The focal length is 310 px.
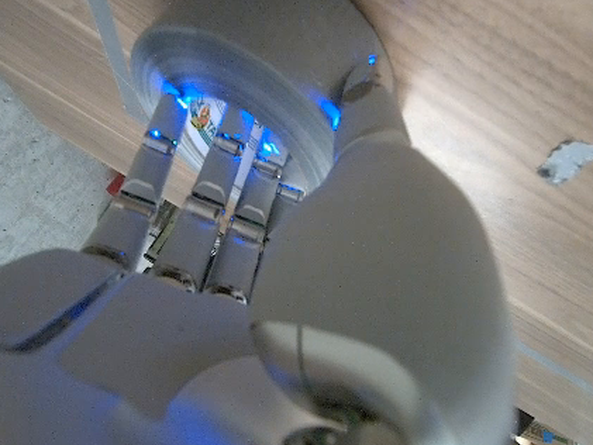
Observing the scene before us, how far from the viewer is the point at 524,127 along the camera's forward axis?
0.508ft

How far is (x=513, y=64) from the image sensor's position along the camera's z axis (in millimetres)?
132

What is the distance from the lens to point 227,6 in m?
0.117

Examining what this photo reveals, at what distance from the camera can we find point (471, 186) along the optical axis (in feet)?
0.684

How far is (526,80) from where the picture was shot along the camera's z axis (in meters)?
0.136

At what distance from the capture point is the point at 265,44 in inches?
4.40

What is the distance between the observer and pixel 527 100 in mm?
143

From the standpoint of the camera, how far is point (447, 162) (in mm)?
199

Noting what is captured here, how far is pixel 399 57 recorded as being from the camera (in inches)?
6.00
